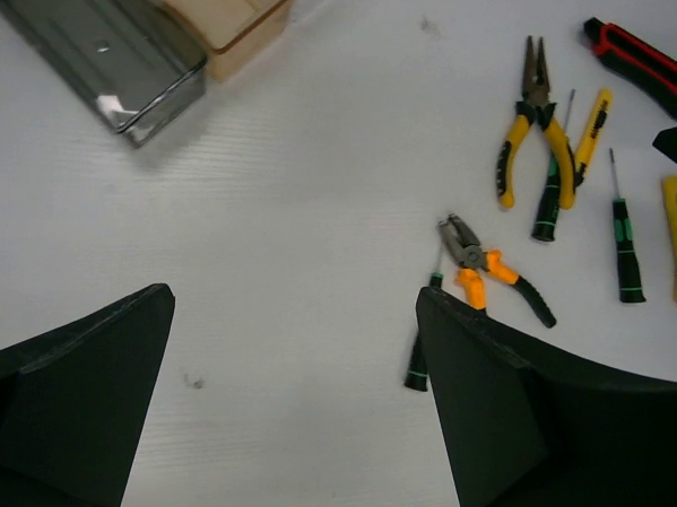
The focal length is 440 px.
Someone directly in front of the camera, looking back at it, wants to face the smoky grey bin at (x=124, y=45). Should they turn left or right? right
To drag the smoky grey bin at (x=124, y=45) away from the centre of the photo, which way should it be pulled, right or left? left
